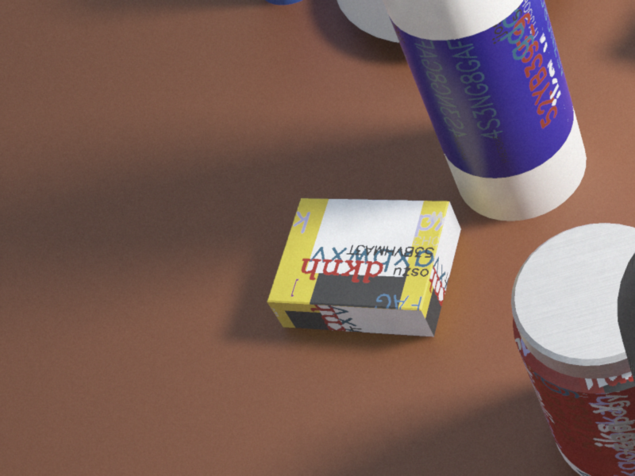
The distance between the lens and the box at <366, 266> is seventy-four centimetres.
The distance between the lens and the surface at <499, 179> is seventy-three centimetres.
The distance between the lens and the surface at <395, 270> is seventy-three centimetres.
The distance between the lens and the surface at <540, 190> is seventy-four centimetres.
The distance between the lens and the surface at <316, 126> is eighty-five centimetres.
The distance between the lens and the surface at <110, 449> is seventy-six centimetres.
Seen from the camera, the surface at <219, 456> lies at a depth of seventy-three centimetres.
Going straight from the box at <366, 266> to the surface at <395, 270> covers two centimetres.
